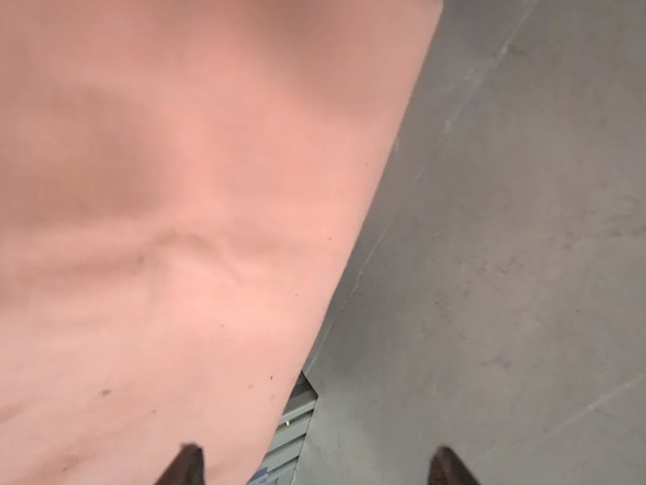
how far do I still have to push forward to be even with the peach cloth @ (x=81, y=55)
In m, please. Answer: 0.038m
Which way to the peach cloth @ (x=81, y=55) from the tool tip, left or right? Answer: left
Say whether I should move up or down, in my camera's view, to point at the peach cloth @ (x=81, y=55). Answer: up
